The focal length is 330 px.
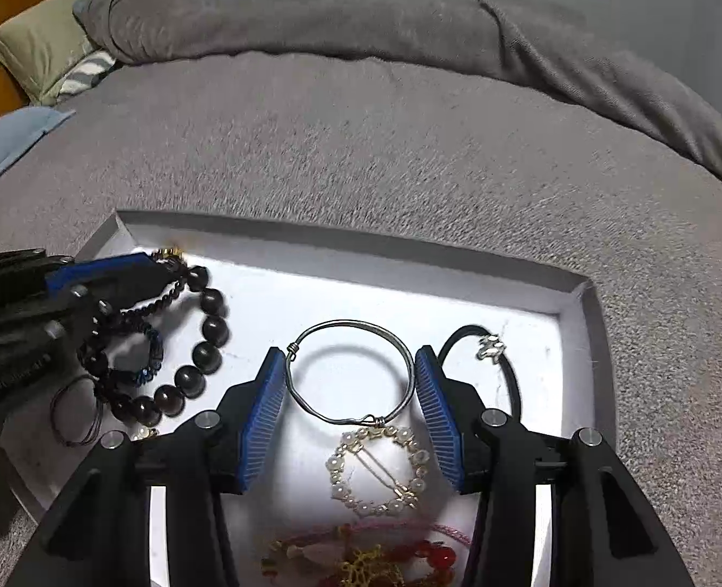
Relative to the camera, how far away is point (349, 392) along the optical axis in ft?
0.470

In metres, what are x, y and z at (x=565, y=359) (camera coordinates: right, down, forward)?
(0.100, 0.034, 0.139)

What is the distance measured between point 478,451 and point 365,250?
108 millimetres

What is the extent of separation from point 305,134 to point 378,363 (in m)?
0.227

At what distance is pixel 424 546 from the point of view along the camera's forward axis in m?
0.099

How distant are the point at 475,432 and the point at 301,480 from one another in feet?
0.266

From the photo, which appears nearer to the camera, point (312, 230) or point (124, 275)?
point (124, 275)

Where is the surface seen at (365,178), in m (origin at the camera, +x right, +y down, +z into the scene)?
(0.004, -0.084, 0.234)

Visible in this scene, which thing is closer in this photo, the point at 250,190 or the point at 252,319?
the point at 252,319

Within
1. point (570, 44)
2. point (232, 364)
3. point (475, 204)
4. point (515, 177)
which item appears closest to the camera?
point (232, 364)

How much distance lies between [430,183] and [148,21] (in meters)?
0.867

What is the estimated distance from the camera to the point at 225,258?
0.185m

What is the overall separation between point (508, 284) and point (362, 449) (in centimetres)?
10.0

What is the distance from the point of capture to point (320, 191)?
227 mm

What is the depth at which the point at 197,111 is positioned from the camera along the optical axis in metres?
0.331

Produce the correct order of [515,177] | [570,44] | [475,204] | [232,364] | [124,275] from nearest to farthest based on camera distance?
[124,275] < [232,364] < [475,204] < [515,177] < [570,44]

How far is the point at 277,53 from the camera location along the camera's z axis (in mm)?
446

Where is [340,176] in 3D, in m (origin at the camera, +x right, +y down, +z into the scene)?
(-0.015, -0.087, 0.237)

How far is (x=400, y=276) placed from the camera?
162mm

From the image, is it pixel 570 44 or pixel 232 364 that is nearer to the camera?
pixel 232 364

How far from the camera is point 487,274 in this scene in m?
0.148

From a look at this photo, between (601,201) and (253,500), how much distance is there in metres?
0.317

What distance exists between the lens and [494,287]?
0.152 meters
